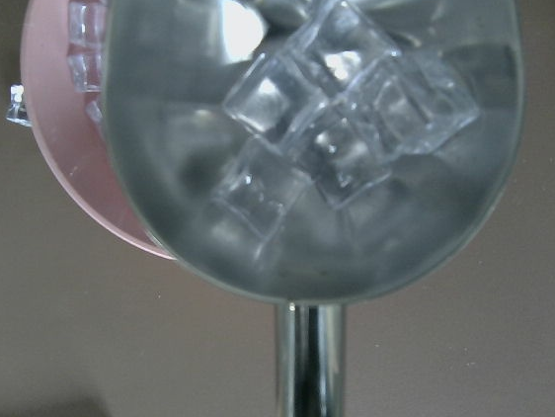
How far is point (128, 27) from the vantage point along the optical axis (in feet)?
0.479

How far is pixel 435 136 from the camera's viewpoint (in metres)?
0.121

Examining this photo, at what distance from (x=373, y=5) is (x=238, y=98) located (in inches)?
1.73

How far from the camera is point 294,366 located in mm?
103

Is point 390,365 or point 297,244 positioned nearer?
point 297,244

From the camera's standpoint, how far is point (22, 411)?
0.297 metres

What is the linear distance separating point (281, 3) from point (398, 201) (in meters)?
0.062

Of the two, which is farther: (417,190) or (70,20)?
(70,20)

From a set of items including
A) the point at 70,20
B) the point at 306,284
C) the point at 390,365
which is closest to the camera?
the point at 306,284

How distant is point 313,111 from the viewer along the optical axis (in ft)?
0.408

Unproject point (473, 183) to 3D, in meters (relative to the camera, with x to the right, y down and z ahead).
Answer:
(0.084, -0.011, 0.199)

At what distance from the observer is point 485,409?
28.9 centimetres

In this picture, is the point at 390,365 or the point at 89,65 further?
the point at 390,365

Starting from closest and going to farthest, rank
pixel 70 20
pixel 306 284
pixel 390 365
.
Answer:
pixel 306 284 < pixel 70 20 < pixel 390 365

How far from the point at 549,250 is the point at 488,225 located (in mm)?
41

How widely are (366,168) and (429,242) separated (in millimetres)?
40

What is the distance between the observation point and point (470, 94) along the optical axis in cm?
14.7

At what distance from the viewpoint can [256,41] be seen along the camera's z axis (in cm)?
13.0

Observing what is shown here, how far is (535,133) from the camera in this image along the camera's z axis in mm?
297

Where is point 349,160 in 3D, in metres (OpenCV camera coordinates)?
(0.019, -0.013, 0.123)

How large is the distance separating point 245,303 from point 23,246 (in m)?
0.155

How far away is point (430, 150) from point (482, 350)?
217 mm

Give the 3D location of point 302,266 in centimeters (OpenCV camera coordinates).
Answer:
(0.7, 1.6, 12.6)
